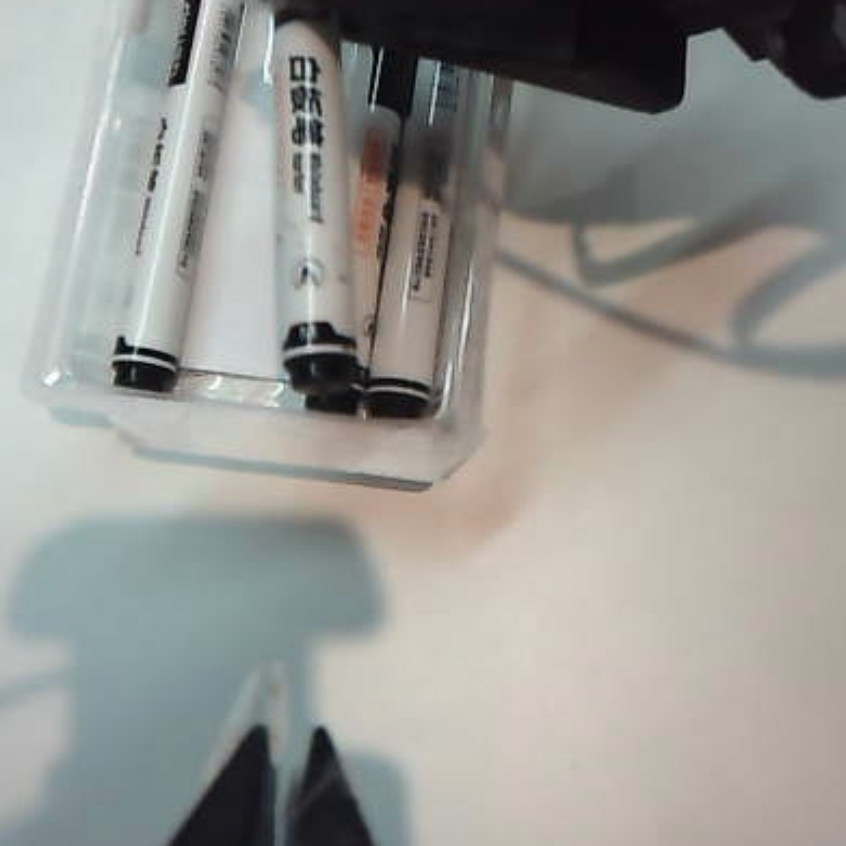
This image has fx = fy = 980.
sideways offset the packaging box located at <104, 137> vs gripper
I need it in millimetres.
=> Close to 67 mm to the left.
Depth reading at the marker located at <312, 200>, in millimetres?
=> Approximately 217 mm.
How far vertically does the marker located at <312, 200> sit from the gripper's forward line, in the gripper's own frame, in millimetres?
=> Shift 8 mm up to line up.
